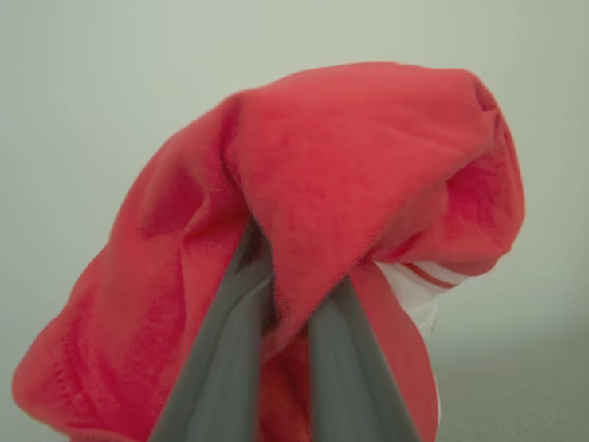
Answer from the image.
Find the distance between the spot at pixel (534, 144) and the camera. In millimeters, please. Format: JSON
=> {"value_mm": 827}
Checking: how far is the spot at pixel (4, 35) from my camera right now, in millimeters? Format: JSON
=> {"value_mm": 622}
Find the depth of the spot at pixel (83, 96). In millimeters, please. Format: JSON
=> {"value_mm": 673}
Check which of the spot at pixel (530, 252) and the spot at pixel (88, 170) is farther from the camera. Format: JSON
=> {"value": "spot at pixel (530, 252)"}
